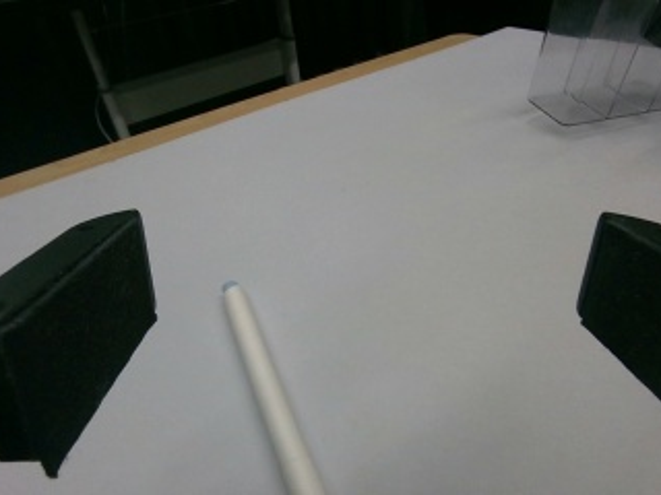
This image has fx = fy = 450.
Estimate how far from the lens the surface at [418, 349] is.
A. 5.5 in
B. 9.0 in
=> B
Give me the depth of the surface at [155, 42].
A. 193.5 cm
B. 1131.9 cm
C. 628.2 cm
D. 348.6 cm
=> A
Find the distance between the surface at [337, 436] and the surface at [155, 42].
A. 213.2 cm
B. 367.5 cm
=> A
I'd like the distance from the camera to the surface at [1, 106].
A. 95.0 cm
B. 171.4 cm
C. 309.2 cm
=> B
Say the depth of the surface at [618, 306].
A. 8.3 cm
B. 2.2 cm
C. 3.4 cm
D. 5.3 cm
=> A
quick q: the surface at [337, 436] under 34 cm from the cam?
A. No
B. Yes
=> B
